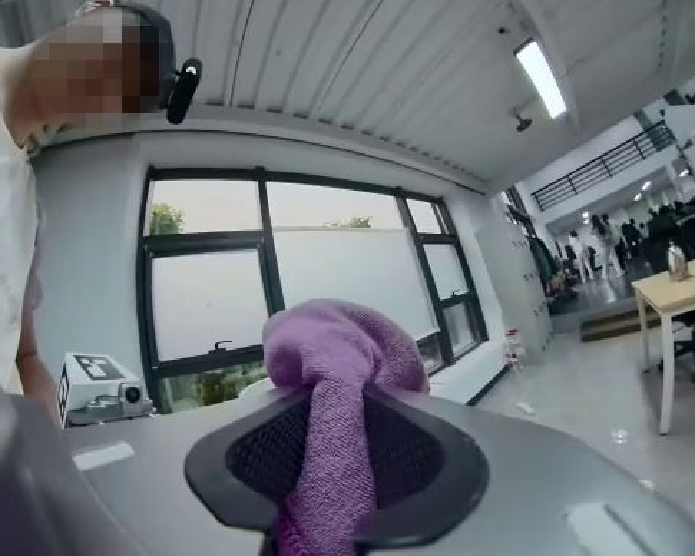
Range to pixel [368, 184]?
2411 millimetres

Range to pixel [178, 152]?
1250 millimetres

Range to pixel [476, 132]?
2163 millimetres

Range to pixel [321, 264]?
1820 millimetres

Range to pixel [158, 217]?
1259 millimetres

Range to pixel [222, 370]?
1236 millimetres

